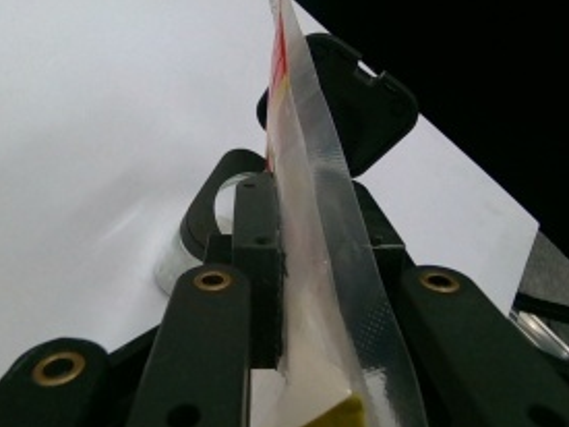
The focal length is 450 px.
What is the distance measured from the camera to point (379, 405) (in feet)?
0.223

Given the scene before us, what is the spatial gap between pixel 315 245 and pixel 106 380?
0.043 metres

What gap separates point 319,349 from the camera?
7.8 centimetres

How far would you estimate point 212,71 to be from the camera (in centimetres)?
39.6

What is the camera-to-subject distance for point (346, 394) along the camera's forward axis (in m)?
0.070

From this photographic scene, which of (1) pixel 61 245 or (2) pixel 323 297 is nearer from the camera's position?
(2) pixel 323 297

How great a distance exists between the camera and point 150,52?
373 millimetres

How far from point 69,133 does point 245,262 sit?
272 mm

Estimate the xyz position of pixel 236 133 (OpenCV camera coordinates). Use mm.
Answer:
(-41, -67, 377)

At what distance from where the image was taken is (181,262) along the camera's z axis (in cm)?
25.8

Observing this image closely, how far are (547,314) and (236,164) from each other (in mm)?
1410

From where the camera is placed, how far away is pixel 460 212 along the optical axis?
455 mm

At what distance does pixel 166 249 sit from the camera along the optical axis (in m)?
0.290

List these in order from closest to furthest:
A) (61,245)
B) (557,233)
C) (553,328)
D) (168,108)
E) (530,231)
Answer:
(61,245) < (168,108) < (530,231) < (557,233) < (553,328)

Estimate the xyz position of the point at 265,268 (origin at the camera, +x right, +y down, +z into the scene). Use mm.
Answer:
(-4, 10, 85)

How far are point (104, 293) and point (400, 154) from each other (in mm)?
308

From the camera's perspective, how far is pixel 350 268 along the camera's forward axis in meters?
0.080

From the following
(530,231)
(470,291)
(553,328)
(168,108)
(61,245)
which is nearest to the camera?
(470,291)

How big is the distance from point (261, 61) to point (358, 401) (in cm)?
40.2

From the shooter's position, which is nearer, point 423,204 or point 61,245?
point 61,245

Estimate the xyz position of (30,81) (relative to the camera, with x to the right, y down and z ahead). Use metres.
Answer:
(-0.184, -0.095, 0.309)

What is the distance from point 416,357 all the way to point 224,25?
1.368 feet

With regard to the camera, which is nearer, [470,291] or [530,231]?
[470,291]
